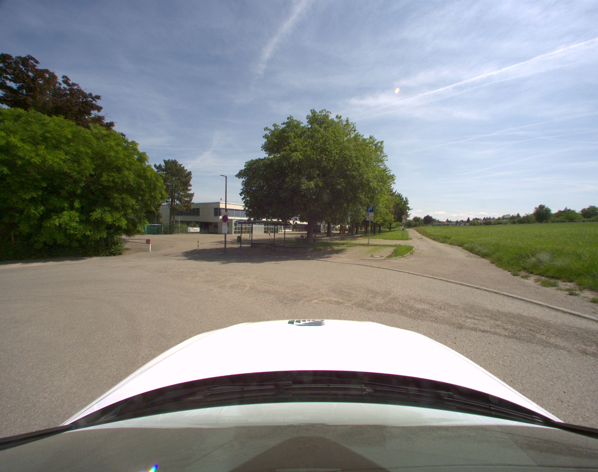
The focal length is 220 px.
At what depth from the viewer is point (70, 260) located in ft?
47.0

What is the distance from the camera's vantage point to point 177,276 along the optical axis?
877 centimetres

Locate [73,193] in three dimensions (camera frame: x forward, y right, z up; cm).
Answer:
(1450, -1487, 263)

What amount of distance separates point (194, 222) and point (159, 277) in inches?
2377

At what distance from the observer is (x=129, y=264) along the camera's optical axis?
501 inches

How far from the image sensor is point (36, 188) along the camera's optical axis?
12.2 meters

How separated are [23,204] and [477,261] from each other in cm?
2359

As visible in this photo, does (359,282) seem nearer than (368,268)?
Yes

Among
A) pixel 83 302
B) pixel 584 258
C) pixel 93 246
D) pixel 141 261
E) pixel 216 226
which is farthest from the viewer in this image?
pixel 216 226

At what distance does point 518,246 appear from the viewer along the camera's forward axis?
11.2 metres

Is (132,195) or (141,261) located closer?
(141,261)

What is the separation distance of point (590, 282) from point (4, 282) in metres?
18.2

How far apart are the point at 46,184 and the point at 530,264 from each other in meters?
22.8

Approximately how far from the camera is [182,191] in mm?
48450

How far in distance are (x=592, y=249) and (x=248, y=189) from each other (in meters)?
18.5

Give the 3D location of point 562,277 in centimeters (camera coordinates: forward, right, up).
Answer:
(632, 734, -120)

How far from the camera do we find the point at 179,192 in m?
47.9

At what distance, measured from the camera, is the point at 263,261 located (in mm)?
13052

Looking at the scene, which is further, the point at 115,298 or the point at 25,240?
the point at 25,240

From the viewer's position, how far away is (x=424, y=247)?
1849cm

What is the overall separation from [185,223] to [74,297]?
66.8m

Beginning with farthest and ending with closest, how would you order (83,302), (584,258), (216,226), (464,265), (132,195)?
(216,226) > (132,195) > (464,265) > (584,258) > (83,302)

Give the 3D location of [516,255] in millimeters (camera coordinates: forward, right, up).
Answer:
(9305, 8872, -865)
